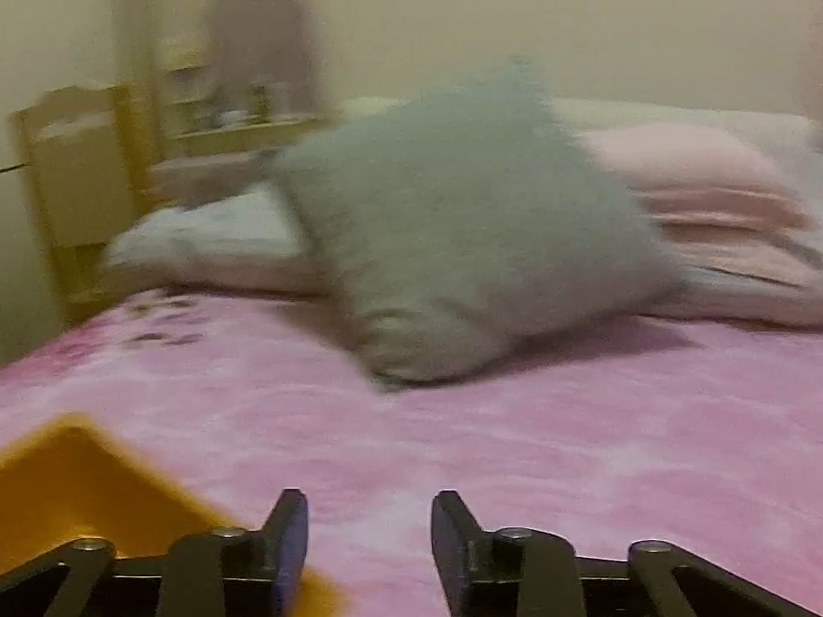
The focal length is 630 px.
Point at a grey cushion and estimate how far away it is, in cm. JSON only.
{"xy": [461, 225], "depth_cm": 67.9}
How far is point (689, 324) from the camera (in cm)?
77.4
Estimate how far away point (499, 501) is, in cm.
47.7
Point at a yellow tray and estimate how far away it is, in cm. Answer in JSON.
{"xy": [67, 480], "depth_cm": 36.5}
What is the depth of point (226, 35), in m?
2.032
